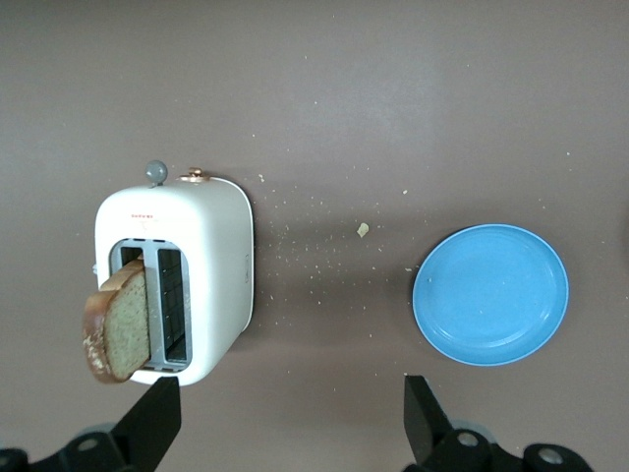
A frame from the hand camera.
Q1. How much farther forward along the gripper's pointing direction is the blue plate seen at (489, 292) than the fingertips?
[1] 35 centimetres [2] 66 centimetres
A1. [1] 35 centimetres

Q2. Project the fingertip-to-white toaster vector onto the approach axis: how long is it?
[1] 90 centimetres [2] 183 centimetres [3] 45 centimetres [4] 22 centimetres
A2. [4] 22 centimetres

Q3. Estimate the sideways and vertical offset of the white toaster from the gripper's line of sight.
[1] 12 centimetres right, then 6 centimetres up [2] 12 centimetres left, then 6 centimetres up [3] 12 centimetres left, then 6 centimetres down [4] 12 centimetres right, then 6 centimetres down
A3. [2] 12 centimetres left, then 6 centimetres up

Q4. Would you need to slide right to line up with the bread slice?
[1] Yes [2] No
A4. [2] No

